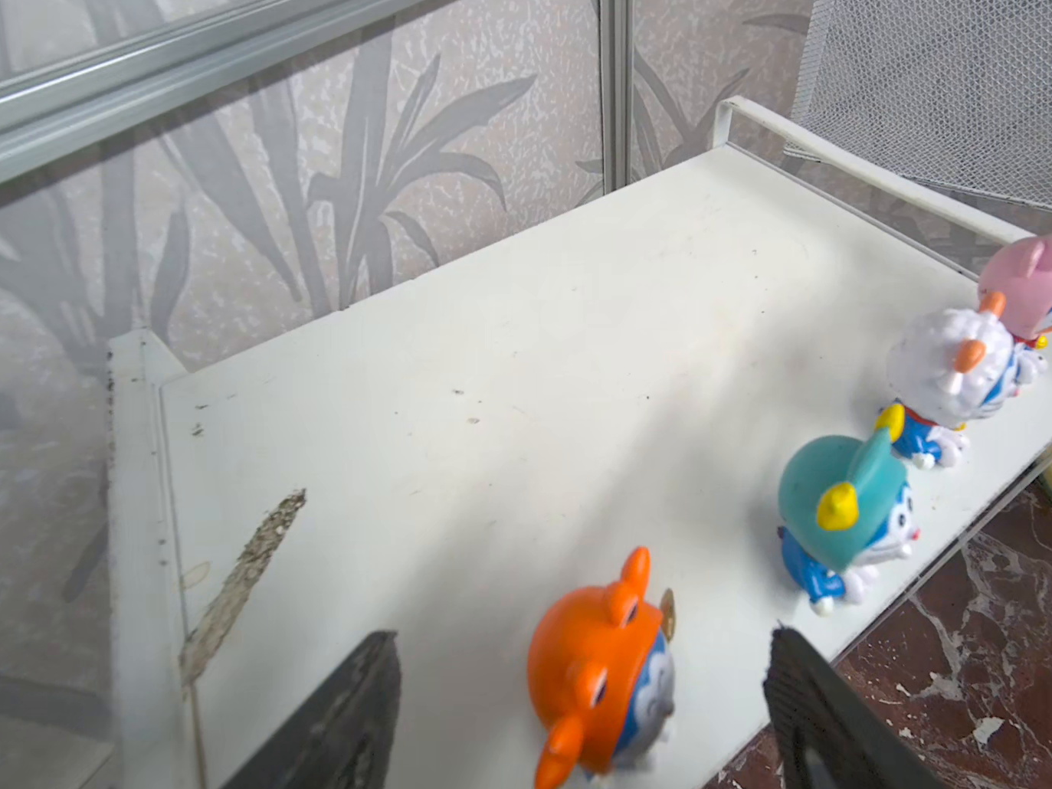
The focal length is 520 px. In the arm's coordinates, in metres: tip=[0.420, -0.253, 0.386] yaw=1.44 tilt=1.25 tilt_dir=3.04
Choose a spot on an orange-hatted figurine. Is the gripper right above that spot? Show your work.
Orange-hatted figurine: pixel (599, 672)
Spot straight below the gripper: (580, 662)
Offset right in the image ≈ 0.004 m
Offset up in the image ≈ -0.003 m
Image right, in the arm's axes = (cos(yaw), sin(yaw)) = (cos(1.44), sin(1.44)) = (0.130, 0.991)
Image up, in the arm's axes = (-sin(yaw), cos(yaw)) = (-0.991, 0.130)
Move = offset right × image right + offset up × image up = 0.004 × (0.130, 0.991) + (-0.003) × (-0.991, 0.130) = (0.003, 0.004) m
Goal = tip + move = (0.420, -0.253) + (0.003, 0.004) = (0.423, -0.249) m
Distance to move = √(0.003² + 0.004²) = 0.005 m
Lined up (within 0.02 m)? 0.005 < 0.02, so yes
